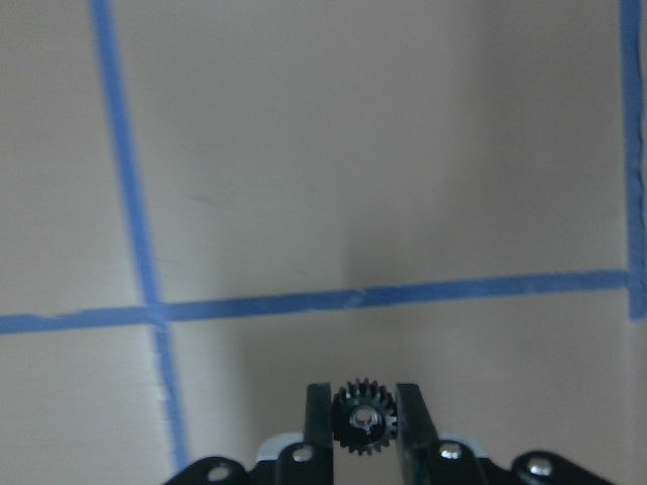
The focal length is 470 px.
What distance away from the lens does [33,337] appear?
11.26 inches

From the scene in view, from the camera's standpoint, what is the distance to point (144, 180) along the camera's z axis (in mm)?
265

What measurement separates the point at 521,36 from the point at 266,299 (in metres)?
0.198

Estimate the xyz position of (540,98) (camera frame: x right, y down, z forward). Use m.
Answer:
(0.113, -0.077, 0.248)

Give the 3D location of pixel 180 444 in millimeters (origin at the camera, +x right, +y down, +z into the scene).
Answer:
(-91, 125, 294)

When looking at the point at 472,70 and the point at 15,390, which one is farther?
the point at 15,390

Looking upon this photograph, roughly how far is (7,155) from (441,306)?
0.263m

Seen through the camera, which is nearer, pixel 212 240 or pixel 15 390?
pixel 212 240

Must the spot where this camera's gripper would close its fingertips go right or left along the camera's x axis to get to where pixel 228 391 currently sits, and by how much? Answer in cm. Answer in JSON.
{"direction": "left", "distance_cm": 7.2}

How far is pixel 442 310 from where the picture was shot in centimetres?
27.0

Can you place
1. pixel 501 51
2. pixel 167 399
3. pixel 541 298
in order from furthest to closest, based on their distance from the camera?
pixel 167 399 → pixel 541 298 → pixel 501 51

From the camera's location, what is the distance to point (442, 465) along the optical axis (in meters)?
0.107

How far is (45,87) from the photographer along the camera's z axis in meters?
0.259

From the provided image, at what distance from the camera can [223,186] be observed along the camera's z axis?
0.866ft

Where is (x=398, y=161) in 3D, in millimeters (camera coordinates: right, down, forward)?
(40, -46, 257)

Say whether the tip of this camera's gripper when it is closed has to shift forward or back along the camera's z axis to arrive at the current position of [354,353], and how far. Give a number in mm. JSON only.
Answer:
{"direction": "forward", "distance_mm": 117}

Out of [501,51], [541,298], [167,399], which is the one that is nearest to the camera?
[501,51]

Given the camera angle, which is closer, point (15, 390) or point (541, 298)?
point (541, 298)

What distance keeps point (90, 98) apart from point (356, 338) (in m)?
0.202

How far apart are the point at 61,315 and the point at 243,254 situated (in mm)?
119

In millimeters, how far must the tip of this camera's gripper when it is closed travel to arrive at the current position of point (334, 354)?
118

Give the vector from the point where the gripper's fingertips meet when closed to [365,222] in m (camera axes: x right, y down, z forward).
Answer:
(0.010, -0.070, 0.103)

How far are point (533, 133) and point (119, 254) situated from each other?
241mm

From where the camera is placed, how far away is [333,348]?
27.7 cm

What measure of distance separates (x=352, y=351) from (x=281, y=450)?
0.165 metres

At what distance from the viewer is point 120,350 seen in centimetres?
28.4

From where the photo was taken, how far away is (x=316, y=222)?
265 millimetres
